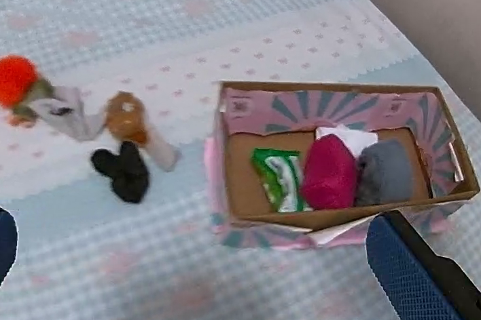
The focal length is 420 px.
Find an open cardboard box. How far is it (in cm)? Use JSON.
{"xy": [458, 146], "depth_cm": 45.6}
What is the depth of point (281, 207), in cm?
46.0
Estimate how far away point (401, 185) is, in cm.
45.8
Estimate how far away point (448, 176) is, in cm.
46.9
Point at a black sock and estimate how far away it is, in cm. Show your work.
Position in the image: (122, 171)
Endpoints: (108, 149), (145, 195)
Size in the image = √((145 - 108)² + (195 - 149)²) = 59 px
Physical size ≈ 7.2 cm
Depth = focal length · physical size / size in the image = 420 · 7.2 / 59 = 51.3 cm
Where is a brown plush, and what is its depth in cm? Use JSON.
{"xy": [126, 116], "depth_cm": 53.4}
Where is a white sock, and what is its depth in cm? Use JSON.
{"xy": [64, 112], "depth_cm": 54.7}
